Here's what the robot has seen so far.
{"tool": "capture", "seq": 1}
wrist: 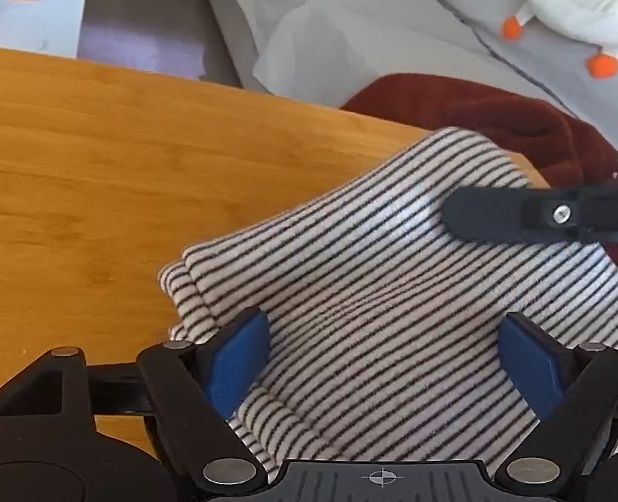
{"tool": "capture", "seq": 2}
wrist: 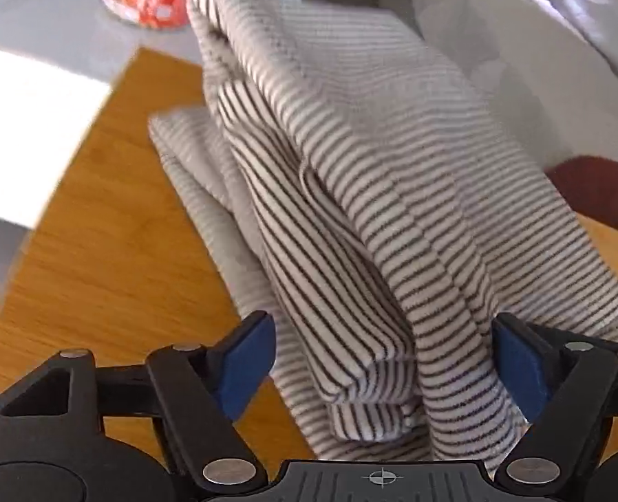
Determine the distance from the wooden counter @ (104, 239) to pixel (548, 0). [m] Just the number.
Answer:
2.082
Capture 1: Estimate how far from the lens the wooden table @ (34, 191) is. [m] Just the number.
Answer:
0.220
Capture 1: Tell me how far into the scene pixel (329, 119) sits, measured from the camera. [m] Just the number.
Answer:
0.387
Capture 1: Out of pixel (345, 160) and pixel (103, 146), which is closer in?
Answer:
pixel (103, 146)
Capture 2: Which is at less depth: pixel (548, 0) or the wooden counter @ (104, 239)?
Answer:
wooden counter @ (104, 239)
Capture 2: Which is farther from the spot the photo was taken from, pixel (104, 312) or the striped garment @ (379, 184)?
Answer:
pixel (104, 312)
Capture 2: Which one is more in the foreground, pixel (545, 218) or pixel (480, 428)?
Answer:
pixel (480, 428)
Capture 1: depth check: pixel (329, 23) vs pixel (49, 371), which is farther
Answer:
pixel (329, 23)
